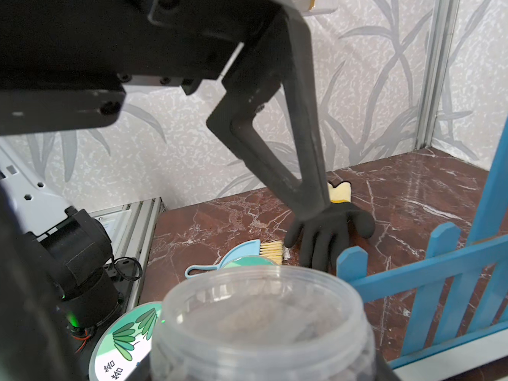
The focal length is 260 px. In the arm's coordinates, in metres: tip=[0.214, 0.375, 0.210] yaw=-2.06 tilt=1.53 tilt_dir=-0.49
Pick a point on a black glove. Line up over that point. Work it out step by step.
Black glove: at (326, 238)
Going straight down, the gripper lands: below the picture
Error right in the picture ~ 0.077 m
Error up in the picture ~ 0.263 m
Picture right, in the arm's axes = (cos(yaw), sin(yaw)) = (cos(-2.06), sin(-2.06)) = (-0.470, -0.883)
Picture up, in the arm's axes = (-sin(yaw), cos(yaw)) = (0.883, -0.470)
Move = error right * picture right + error up * picture up = 0.077 * (-0.470, -0.883) + 0.263 * (0.883, -0.470) = (0.196, -0.192) m
New position = tip + move = (0.214, 0.375) + (0.196, -0.192) = (0.410, 0.183) m
Length of the move = sqrt(0.196**2 + (-0.192)**2) = 0.274 m
Already lined up (within 0.02 m)? 0.274 >= 0.02, so no
